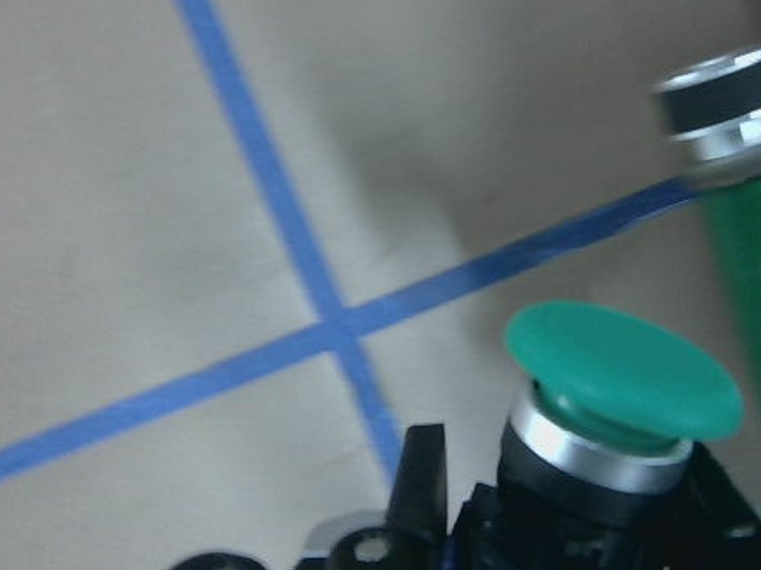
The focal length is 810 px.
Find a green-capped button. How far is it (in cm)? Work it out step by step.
Pixel: (631, 386)
Edge pixels: (508, 343), (739, 420)
Size in the image = sqrt((739 - 508)^2 + (420 - 343)^2) = 243 px
True size ≈ 4.2 cm
Distance from the camera = focal length * true size / size in the image = 810 * 4.2 / 243 = 14.0 cm
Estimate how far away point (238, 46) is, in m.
0.244
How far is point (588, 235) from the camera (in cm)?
25.2
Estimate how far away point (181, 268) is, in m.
0.251
